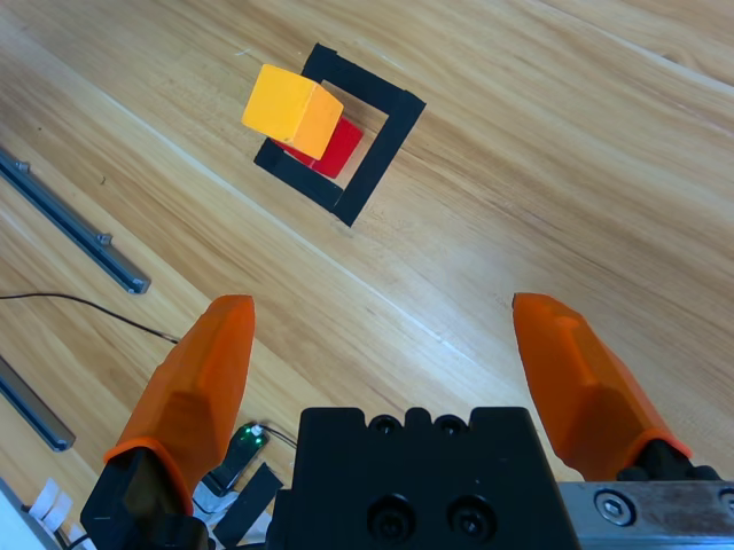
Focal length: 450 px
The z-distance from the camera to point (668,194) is 10.4 in.
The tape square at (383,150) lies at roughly 12.8 in from the camera.
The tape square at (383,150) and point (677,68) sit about 7.2 in from each other.
